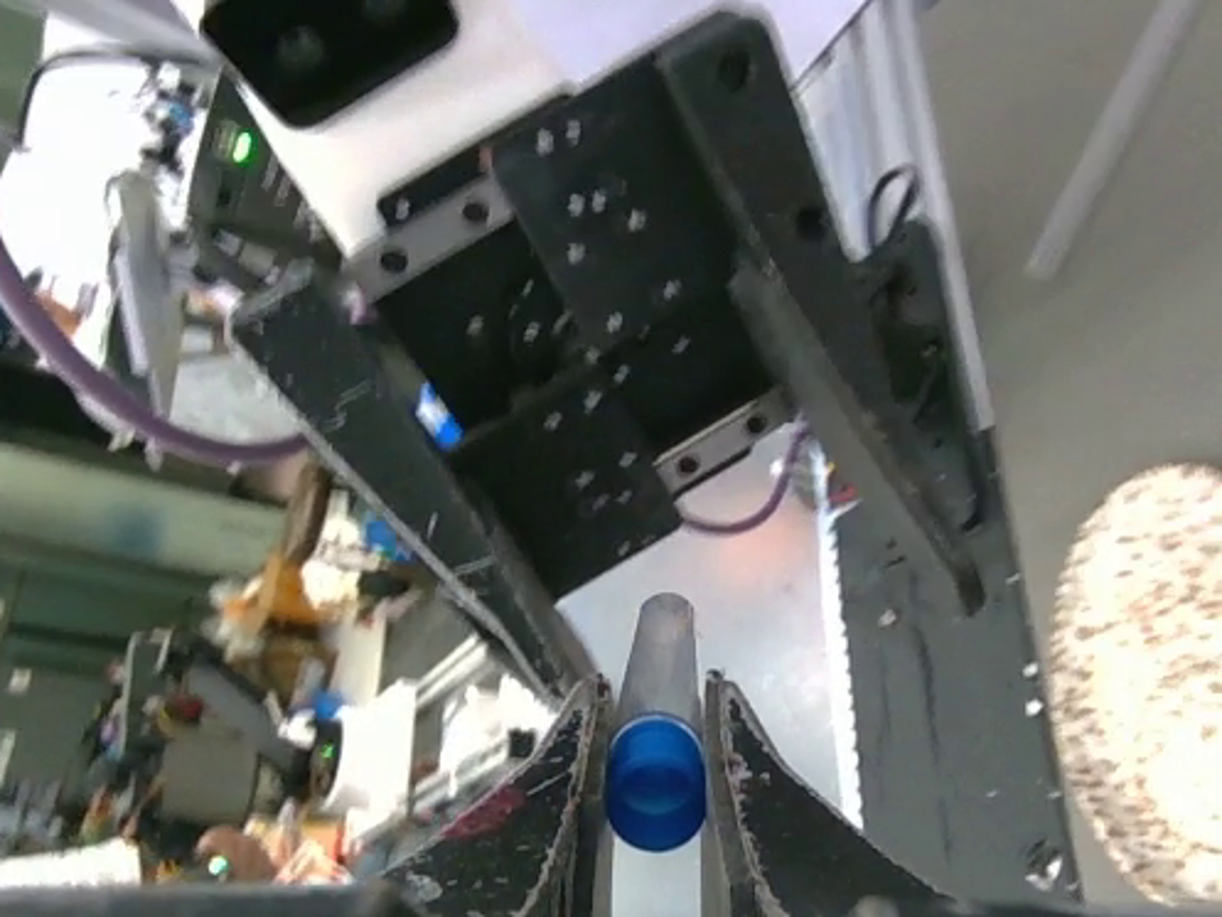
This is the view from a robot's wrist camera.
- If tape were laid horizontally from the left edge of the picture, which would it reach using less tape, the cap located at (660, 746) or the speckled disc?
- the cap
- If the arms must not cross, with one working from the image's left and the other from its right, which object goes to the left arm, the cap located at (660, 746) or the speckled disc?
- the cap
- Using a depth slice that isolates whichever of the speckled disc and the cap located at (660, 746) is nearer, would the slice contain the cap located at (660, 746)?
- yes
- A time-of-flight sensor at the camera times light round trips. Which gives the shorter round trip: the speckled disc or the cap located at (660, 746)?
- the cap
